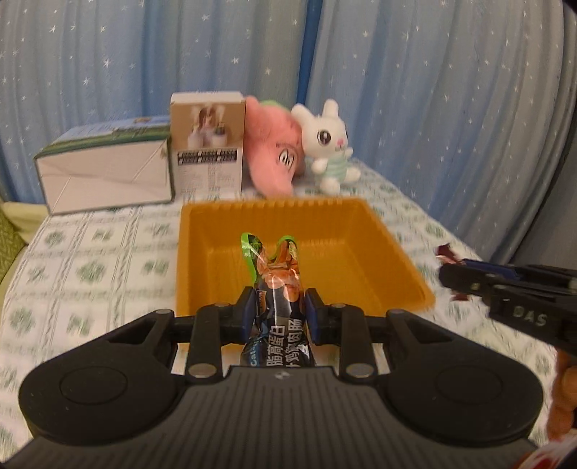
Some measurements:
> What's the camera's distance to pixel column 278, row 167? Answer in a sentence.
The camera depth at pixel column 278, row 167 is 50.2 centimetres.
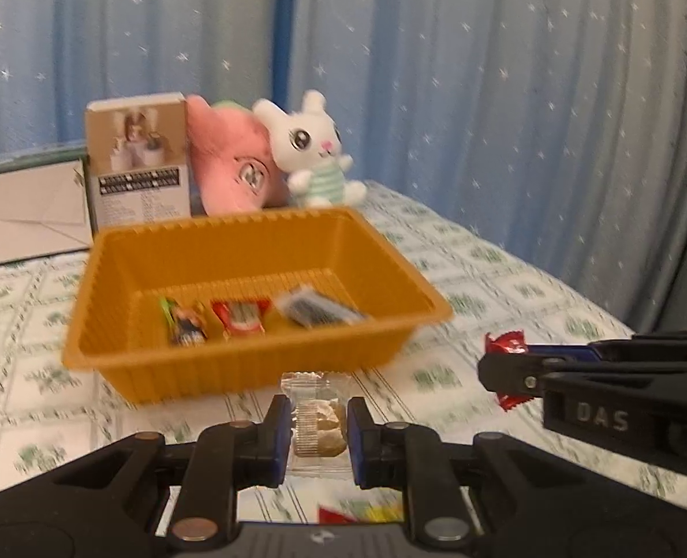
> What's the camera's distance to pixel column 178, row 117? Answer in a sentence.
The camera depth at pixel column 178, row 117 is 50.2 centimetres.
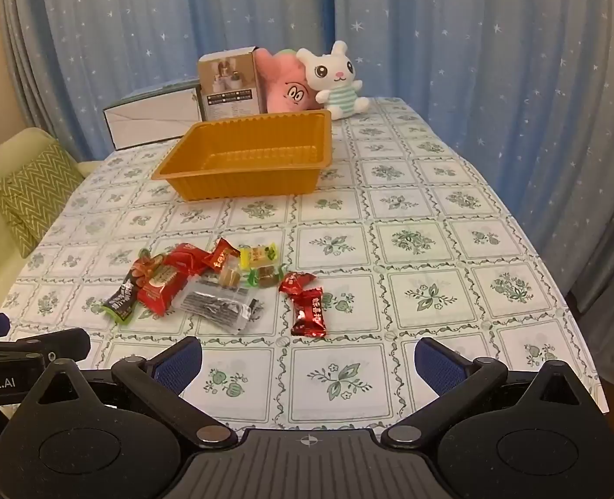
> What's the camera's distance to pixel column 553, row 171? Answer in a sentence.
The camera depth at pixel column 553, row 171 is 89.8 centimetres.
